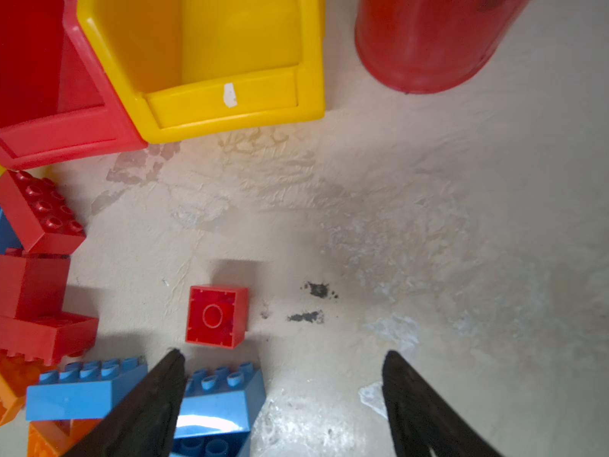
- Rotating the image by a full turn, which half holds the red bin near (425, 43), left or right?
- Right.
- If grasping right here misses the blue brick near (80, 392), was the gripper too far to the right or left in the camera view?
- Right.
